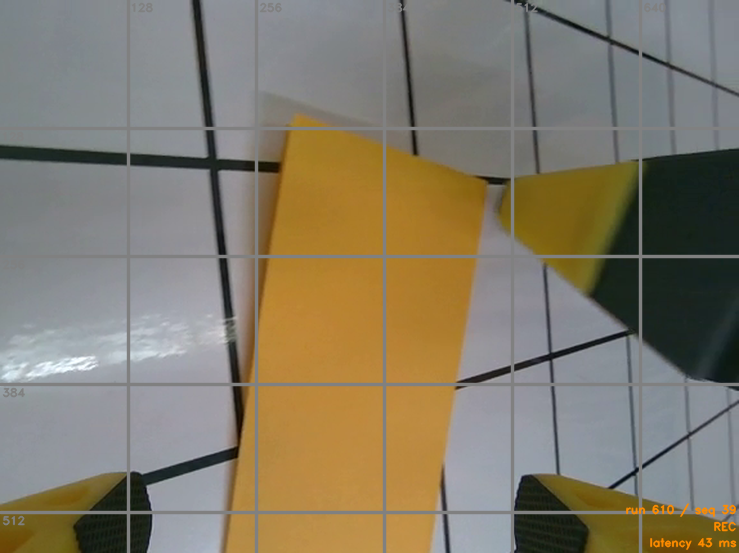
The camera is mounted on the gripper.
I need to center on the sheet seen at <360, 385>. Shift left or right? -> Right, no doubt.
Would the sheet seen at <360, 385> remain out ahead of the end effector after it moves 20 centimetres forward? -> no
